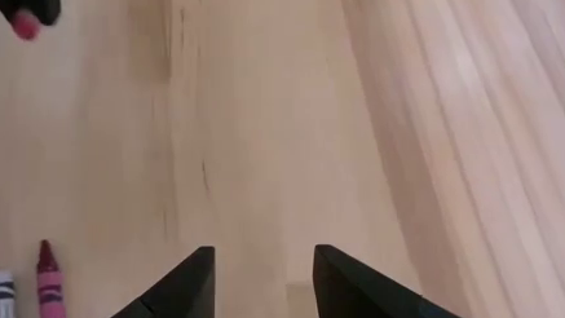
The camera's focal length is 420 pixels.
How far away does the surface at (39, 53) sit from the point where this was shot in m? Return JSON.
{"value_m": 0.195}
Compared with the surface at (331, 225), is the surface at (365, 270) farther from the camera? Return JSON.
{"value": false}
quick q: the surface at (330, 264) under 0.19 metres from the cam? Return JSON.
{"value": true}
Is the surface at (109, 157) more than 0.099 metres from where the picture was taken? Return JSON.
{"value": true}
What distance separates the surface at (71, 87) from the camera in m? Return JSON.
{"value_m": 0.192}
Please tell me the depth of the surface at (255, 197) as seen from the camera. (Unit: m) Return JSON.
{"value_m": 0.198}
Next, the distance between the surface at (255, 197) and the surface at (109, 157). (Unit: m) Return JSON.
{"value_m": 0.070}
